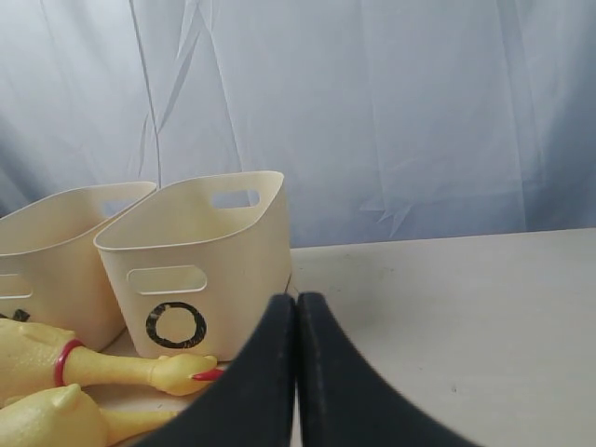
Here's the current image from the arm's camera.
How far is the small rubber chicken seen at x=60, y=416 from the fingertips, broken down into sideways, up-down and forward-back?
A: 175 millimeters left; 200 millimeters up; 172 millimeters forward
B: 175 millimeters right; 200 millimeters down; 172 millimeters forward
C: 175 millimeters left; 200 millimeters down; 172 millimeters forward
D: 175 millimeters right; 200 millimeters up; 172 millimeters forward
C

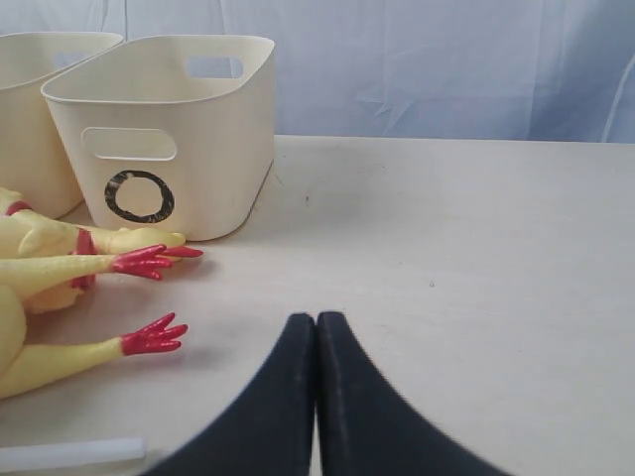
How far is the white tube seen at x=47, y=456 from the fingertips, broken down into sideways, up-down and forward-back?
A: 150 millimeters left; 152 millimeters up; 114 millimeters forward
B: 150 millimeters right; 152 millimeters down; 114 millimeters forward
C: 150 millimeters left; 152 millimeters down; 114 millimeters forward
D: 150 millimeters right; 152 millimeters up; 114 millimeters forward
C

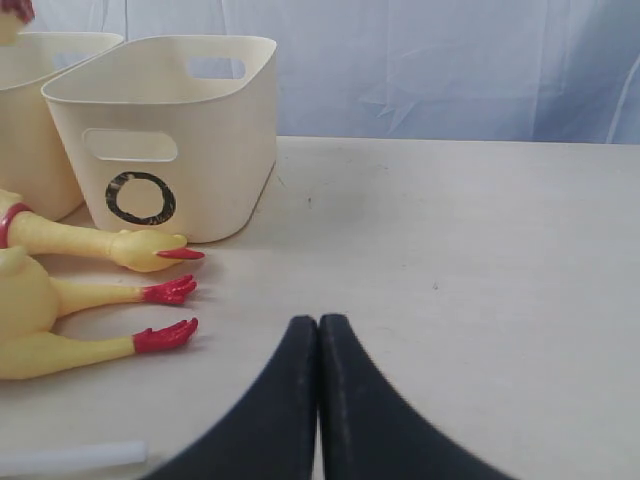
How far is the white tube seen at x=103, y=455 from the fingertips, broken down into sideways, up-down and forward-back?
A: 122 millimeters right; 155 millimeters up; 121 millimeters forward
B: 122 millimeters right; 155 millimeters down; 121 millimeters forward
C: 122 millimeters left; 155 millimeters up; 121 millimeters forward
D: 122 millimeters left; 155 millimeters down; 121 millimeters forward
D

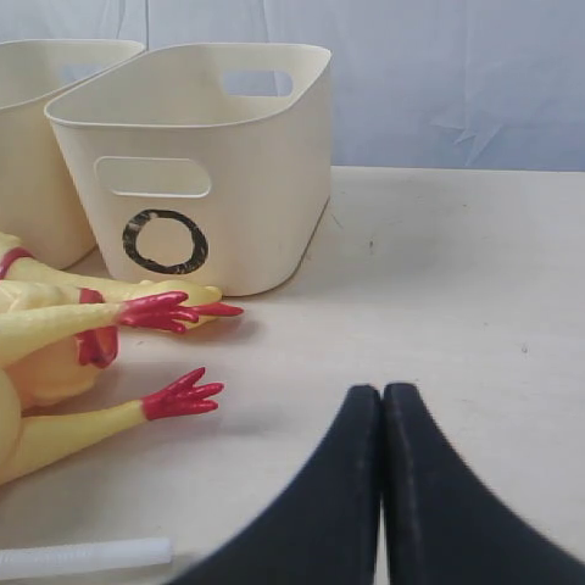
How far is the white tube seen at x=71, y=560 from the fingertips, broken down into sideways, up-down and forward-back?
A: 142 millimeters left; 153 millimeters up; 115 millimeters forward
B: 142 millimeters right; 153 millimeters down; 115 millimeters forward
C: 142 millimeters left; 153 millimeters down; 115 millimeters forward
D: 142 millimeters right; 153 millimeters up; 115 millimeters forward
C

